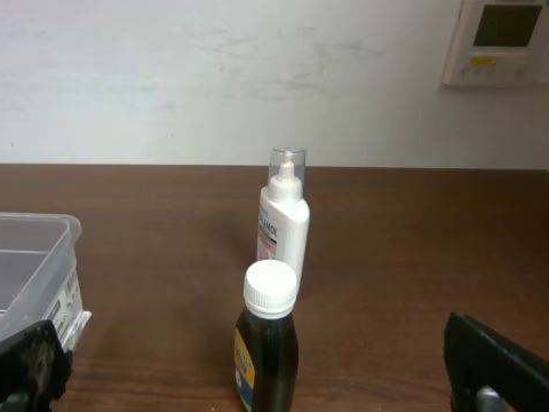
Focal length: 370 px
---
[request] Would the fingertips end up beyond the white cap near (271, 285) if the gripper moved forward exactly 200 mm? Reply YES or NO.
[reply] YES
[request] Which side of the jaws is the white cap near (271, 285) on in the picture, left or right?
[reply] right
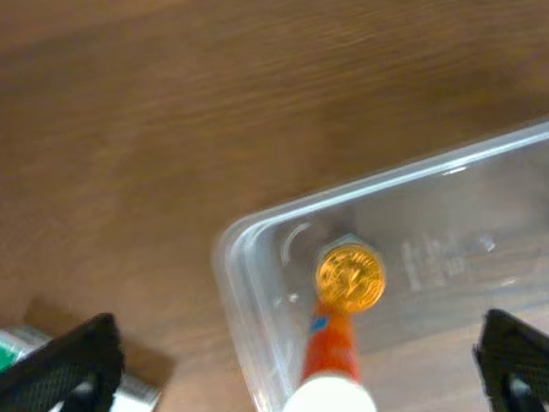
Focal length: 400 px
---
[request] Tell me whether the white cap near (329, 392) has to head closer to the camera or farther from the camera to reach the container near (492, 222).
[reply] farther
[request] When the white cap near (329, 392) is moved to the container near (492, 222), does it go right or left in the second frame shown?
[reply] right
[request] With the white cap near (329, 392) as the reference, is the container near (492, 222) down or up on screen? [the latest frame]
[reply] up
